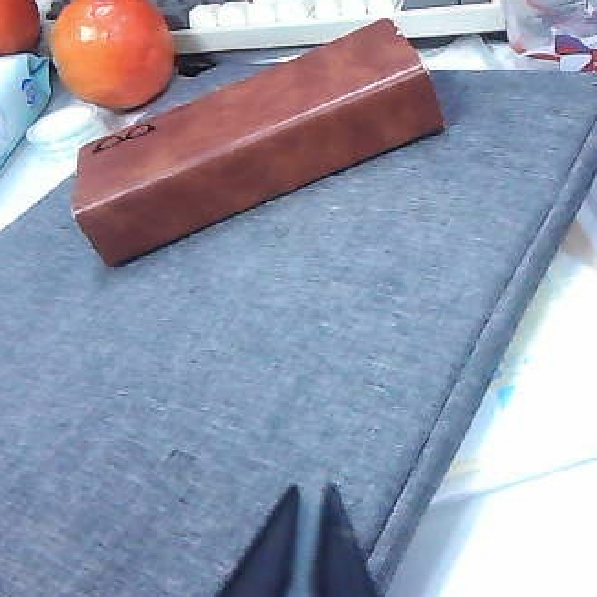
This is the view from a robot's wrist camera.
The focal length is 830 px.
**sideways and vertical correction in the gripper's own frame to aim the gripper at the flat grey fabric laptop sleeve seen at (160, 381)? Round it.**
7 centimeters to the left, 13 centimeters down

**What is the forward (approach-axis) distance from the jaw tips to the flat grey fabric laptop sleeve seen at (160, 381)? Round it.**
~15 centimeters

